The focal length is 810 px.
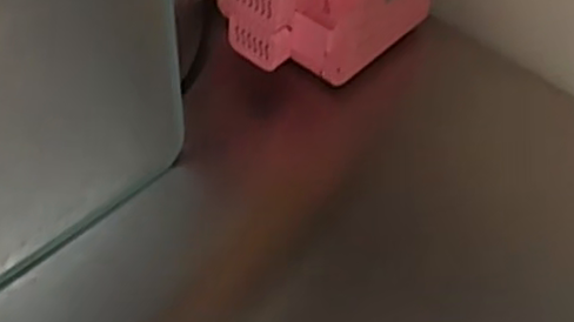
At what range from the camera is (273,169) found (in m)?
1.035

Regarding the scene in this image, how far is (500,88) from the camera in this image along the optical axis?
39.89 inches

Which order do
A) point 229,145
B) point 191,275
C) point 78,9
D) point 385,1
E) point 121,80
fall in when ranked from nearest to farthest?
point 78,9, point 121,80, point 385,1, point 229,145, point 191,275

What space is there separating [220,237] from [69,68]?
0.479 m

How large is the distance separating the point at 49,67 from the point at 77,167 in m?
0.110

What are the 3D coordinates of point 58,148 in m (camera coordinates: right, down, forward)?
(-0.192, -0.010, 0.675)

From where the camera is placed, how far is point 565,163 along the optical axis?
1.022 meters

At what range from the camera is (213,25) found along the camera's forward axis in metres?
0.956

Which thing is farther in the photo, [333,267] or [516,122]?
[333,267]

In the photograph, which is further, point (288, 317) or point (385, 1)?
point (288, 317)

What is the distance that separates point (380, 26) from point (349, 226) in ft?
1.277

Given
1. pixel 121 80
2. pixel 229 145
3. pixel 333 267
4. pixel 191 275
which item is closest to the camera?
pixel 121 80

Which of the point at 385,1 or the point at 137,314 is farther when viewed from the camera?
the point at 137,314

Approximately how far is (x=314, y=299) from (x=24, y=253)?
0.605 metres

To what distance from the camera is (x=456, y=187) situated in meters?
1.114

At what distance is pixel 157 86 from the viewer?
0.725 meters

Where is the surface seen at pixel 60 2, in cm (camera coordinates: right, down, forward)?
(-17.1, -11.9, 60.0)

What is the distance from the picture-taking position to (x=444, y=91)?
3.441 ft

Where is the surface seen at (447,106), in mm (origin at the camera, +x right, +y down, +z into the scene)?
(209, -72, 1061)

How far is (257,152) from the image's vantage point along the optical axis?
0.986m

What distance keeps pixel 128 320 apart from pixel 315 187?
0.998 ft

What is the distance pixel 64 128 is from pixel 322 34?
279 millimetres

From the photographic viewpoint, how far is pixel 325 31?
0.803 metres
